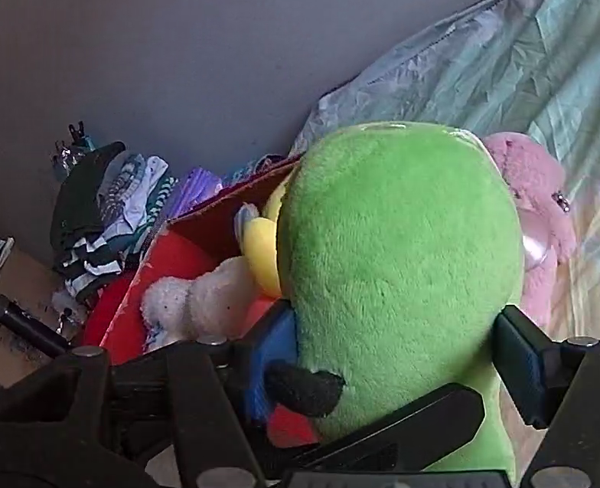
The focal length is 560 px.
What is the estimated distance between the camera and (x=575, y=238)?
33.0 centimetres

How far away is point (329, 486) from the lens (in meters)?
0.06

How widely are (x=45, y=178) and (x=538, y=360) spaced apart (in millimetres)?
1606

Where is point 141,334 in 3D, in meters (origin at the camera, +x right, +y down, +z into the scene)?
(-0.150, 0.086, 0.523)

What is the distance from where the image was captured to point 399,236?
121 millimetres

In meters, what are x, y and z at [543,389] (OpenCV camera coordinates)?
(0.042, 0.027, 0.093)

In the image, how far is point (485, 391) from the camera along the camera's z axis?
0.413 ft

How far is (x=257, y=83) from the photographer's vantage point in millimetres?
904

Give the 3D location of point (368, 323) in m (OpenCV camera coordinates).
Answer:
(0.014, 0.017, 0.122)

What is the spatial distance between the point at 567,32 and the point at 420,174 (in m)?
0.43

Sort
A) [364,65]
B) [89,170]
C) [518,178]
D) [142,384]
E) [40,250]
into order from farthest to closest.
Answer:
[40,250]
[89,170]
[364,65]
[518,178]
[142,384]

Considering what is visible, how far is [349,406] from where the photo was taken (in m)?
0.13

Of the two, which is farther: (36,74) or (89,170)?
(36,74)

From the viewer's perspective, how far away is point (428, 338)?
121 mm

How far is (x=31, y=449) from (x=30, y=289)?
4.920 feet

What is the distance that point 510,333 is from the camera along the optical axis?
114 mm

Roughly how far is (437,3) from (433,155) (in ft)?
2.05

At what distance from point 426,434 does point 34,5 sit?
1.10m

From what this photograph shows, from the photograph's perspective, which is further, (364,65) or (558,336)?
(364,65)

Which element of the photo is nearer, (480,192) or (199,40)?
(480,192)

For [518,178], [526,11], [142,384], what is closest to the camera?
[142,384]

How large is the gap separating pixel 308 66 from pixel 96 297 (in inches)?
22.33

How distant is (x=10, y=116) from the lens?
1306 millimetres
